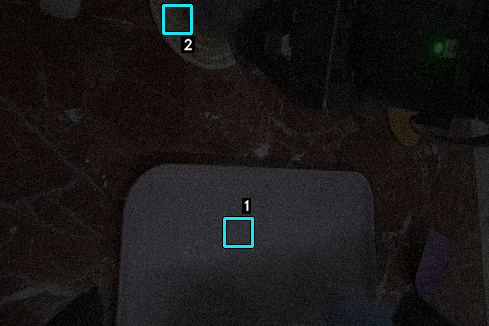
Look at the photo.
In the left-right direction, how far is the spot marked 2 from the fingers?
5.9 centimeters to the left

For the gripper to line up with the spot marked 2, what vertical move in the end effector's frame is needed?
5.2 centimeters up

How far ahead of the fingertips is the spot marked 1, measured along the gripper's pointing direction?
~15.8 centimeters

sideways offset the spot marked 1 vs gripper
0.6 centimeters to the left

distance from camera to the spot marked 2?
~27.0 centimeters

